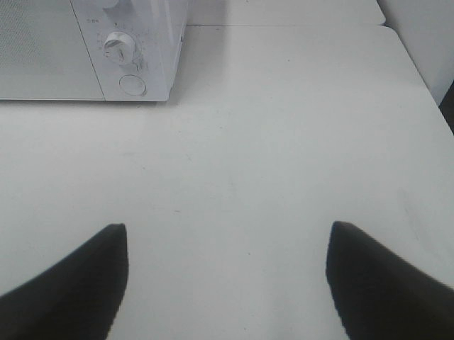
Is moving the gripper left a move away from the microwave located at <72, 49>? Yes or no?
no
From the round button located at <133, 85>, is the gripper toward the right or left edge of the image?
right
